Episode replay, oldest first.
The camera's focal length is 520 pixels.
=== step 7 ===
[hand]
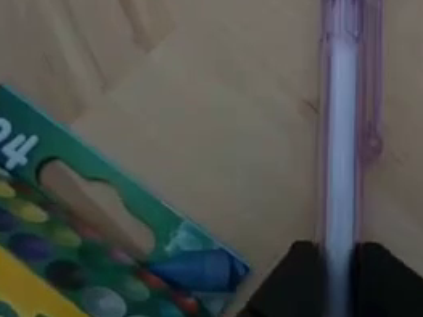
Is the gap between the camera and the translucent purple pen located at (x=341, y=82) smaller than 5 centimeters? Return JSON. {"result": false}
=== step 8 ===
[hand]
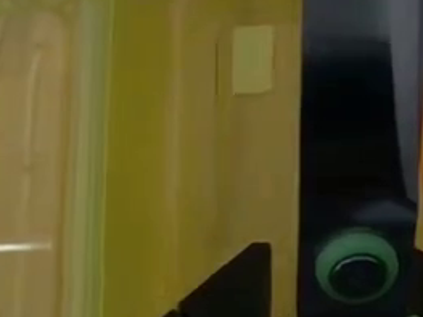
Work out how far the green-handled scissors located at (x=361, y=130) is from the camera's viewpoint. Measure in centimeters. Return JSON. {"result_cm": 5.9}
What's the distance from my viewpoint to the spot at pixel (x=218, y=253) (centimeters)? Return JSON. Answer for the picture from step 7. {"result_cm": 11.0}
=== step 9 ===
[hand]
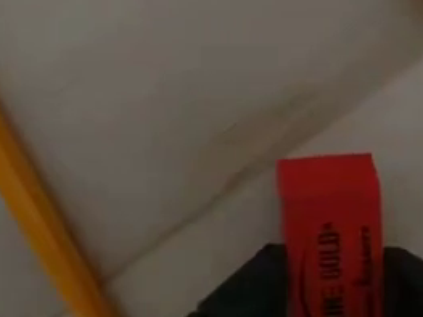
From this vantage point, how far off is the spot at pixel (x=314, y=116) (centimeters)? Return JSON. {"result_cm": 10.0}
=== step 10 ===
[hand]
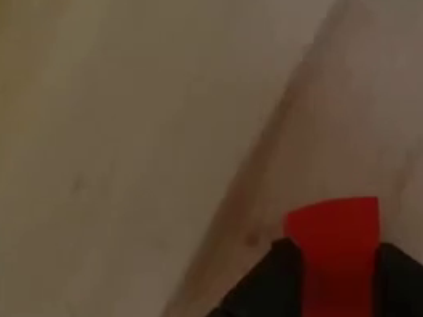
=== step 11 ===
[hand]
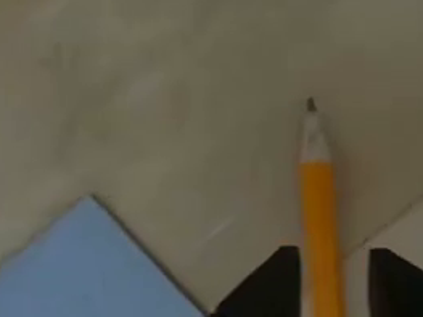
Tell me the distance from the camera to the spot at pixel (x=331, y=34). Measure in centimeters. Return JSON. {"result_cm": 11.3}
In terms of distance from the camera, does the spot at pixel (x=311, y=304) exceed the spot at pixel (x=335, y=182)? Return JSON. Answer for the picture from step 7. {"result": false}
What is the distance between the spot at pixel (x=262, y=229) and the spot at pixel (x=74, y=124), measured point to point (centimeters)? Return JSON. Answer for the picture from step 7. {"result_cm": 4.6}
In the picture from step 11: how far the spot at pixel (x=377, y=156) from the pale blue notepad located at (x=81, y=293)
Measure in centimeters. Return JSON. {"result_cm": 8.0}
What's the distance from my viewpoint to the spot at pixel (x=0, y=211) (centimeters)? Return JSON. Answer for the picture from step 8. {"result_cm": 19.8}
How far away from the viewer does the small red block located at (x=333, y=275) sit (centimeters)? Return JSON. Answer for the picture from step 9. {"result_cm": 8.9}
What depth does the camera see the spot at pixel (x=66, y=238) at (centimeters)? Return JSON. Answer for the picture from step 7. {"result_cm": 10.4}
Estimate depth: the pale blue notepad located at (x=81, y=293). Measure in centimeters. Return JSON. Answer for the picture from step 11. {"result_cm": 13.5}
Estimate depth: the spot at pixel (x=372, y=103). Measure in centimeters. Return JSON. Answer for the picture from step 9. {"result_cm": 9.9}
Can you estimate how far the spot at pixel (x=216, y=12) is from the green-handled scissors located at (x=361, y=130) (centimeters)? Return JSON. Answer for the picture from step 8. {"result_cm": 15.5}
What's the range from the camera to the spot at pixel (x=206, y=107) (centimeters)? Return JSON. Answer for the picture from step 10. {"result_cm": 10.9}
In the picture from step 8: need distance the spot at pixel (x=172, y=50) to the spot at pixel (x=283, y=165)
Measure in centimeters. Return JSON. {"result_cm": 6.4}
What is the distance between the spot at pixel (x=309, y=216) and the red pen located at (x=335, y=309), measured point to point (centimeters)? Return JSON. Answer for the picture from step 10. {"result_cm": 1.8}
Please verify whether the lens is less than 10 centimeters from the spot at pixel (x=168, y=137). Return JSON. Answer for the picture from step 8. {"result": false}
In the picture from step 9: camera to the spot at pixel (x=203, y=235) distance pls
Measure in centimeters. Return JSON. {"result_cm": 10.2}
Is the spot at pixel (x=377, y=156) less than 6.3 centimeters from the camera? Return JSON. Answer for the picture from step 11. {"result": false}
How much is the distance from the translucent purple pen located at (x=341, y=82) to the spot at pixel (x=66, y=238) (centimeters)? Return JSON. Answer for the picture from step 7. {"result_cm": 6.4}
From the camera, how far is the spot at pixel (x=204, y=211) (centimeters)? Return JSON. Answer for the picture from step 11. {"result_cm": 12.7}
